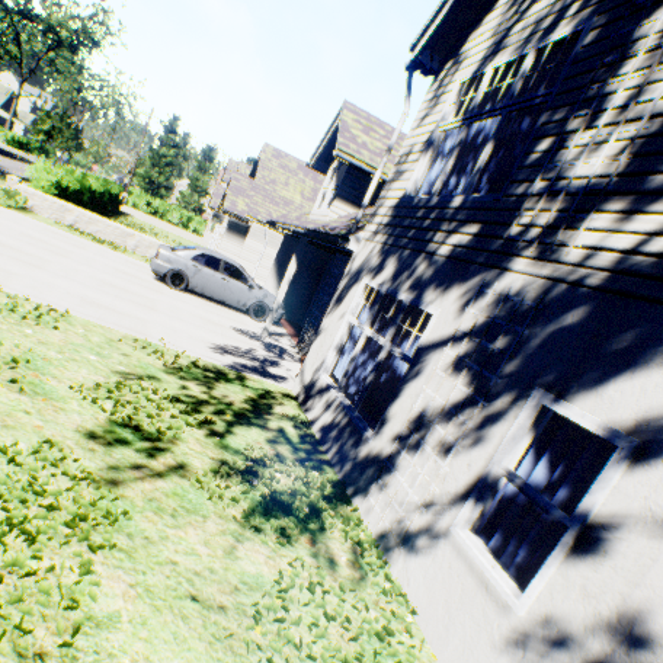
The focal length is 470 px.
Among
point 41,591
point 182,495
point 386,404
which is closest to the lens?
point 41,591

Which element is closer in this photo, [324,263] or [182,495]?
[182,495]

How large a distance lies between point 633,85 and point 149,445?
618cm

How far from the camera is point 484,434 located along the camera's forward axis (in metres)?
4.74

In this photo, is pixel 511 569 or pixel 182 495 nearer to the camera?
pixel 511 569

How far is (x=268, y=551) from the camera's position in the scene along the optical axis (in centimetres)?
447

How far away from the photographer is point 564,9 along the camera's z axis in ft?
21.2

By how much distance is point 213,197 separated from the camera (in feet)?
145

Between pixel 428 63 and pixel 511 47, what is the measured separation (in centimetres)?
248

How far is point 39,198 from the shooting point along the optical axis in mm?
17980

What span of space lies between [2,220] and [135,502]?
1385cm

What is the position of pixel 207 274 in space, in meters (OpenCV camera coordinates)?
(-4.22, -1.88, 15.52)

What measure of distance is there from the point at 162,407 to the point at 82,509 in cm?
260

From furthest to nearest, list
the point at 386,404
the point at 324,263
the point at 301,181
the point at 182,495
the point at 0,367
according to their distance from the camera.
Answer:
the point at 301,181, the point at 324,263, the point at 386,404, the point at 0,367, the point at 182,495

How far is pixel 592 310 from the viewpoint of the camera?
426 centimetres

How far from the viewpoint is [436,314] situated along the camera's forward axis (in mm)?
6299

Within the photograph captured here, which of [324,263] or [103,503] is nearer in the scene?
[103,503]

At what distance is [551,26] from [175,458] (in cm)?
710

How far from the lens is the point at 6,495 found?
348 cm

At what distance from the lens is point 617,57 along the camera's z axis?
17.2 feet

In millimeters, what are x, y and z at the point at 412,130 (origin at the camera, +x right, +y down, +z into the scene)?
(1469, -3766, 9521)

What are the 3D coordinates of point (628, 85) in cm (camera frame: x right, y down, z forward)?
(274, -227, 497)

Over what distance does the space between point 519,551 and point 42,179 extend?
2154 centimetres
